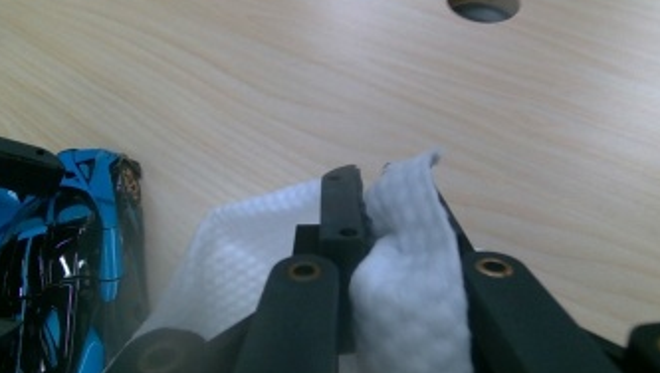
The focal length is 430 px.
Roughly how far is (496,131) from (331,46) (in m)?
0.117

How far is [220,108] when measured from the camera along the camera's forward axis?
0.837 ft

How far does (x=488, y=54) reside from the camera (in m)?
0.261

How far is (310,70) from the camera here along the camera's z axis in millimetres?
266

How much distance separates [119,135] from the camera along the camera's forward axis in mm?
249

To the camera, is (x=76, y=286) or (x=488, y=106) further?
(x=488, y=106)

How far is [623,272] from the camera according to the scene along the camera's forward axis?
0.596 feet

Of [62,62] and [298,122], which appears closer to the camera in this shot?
[298,122]

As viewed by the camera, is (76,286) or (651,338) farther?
(76,286)

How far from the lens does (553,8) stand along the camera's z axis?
27.9 centimetres

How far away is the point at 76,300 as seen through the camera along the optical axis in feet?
0.534

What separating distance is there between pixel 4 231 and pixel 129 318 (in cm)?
7.4

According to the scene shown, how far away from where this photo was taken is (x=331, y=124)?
0.241 m

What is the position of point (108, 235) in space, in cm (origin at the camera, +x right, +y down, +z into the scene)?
(-9.5, 2.1, 18.5)

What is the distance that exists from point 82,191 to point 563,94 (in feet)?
0.837

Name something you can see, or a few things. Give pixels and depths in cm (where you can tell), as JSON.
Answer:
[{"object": "car", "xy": [52, 274], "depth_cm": 16.5}, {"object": "wipe", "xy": [405, 274]}]

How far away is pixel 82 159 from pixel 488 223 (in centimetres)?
20.2

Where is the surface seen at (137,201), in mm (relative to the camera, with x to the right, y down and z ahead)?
(-96, 7, 215)
